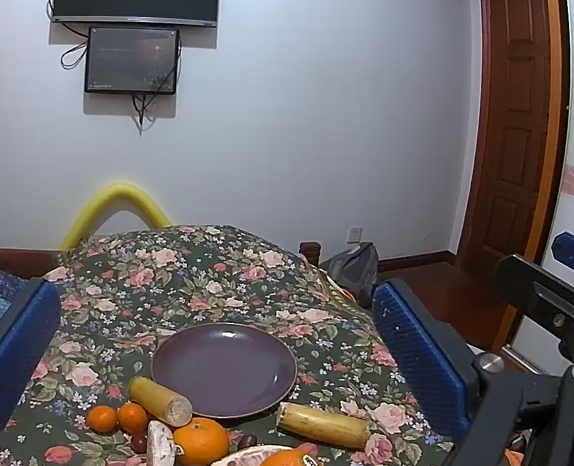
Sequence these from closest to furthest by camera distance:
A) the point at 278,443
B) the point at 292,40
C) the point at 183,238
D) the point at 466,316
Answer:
1. the point at 278,443
2. the point at 183,238
3. the point at 292,40
4. the point at 466,316

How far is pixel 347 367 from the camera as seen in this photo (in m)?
0.553

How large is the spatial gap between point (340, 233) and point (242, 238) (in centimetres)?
122.0

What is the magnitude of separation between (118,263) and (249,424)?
540mm

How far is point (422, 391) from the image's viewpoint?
0.308 ft

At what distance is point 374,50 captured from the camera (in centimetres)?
182.2

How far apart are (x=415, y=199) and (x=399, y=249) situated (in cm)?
33.6

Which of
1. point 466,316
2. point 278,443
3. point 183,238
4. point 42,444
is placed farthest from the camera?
point 466,316

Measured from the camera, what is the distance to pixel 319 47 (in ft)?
5.582

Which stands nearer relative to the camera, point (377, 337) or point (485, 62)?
point (377, 337)

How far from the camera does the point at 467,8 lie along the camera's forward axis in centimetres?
198.7

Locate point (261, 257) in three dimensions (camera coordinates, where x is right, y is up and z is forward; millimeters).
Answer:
(-61, -61, 925)

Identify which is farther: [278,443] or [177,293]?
[177,293]

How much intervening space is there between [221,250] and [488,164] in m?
1.949

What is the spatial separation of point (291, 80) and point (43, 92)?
116.3 centimetres

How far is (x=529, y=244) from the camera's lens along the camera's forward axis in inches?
49.80

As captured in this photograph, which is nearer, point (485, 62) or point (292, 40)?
point (292, 40)

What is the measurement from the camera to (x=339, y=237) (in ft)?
6.978

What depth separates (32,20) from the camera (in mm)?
1154

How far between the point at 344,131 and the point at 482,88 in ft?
3.493

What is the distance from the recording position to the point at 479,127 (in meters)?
2.154

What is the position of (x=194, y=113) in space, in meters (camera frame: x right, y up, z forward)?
(-0.407, 0.534, 1.587)

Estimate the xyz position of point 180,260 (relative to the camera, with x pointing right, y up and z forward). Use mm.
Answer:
(-239, -65, 833)
